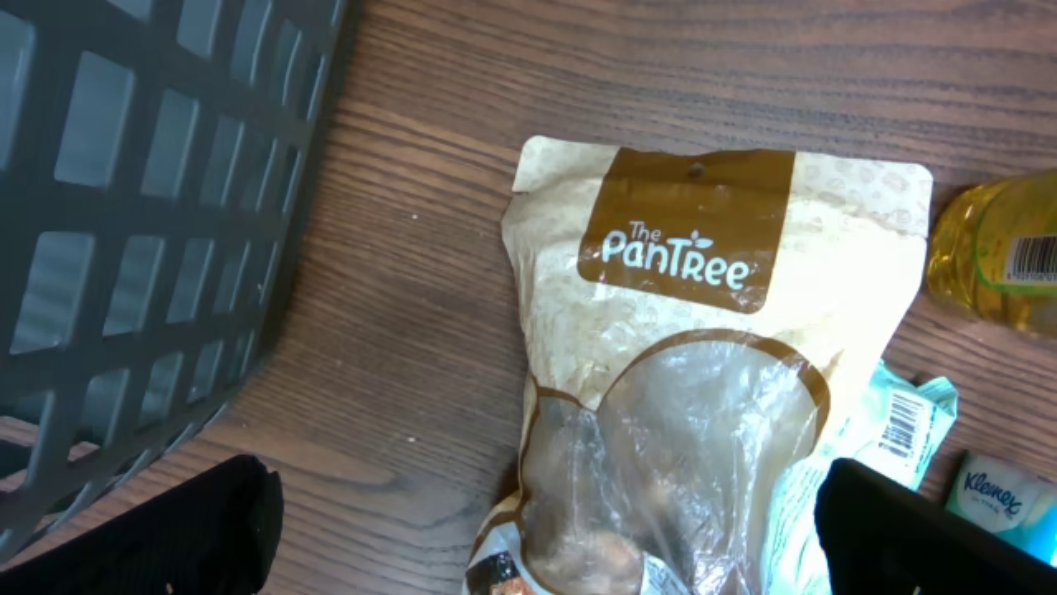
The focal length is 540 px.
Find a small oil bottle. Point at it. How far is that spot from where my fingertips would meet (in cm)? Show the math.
Where the fingertips would meet: pixel (526, 489), depth ≈ 9.5 cm
Small oil bottle: pixel (993, 263), depth ≈ 19.9 cm
Forward = object depth - fingertip depth = 19.9 - 9.5 = 10.4 cm
Right of the fingertips ≈ 17.4 cm
Down from the fingertips ≈ -4.7 cm
Straight-line distance = √(forward² + right² + down²) = √(10.4² + 17.4² + (-4.7)²) = 20.8 cm
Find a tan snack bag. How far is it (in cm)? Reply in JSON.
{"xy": [717, 266], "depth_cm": 19.4}
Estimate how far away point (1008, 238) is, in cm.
19.3
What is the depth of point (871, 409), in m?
0.217
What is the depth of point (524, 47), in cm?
24.2
